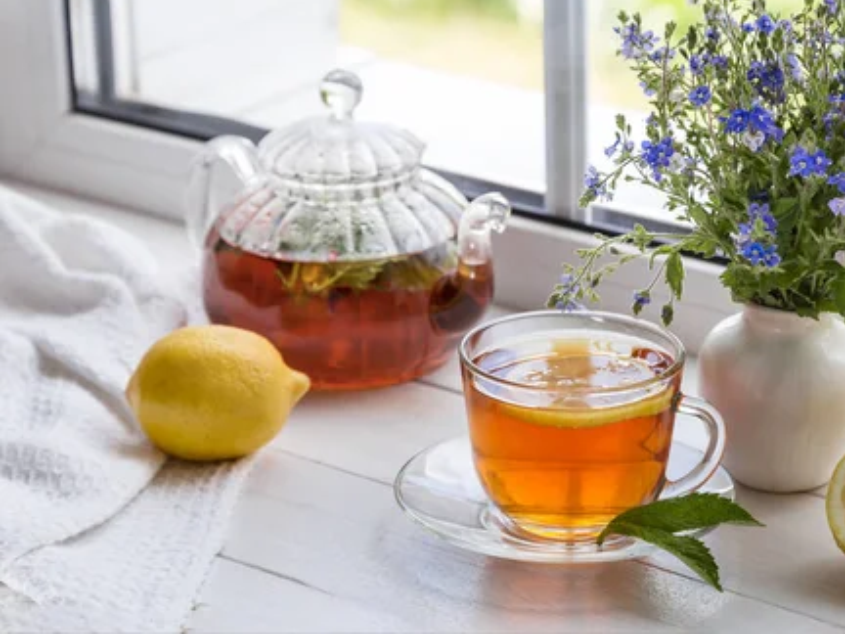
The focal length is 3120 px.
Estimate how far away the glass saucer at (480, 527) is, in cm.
129.1
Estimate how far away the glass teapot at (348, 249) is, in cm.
142.3
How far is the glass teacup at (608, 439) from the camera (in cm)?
126.0
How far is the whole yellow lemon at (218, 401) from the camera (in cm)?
133.7
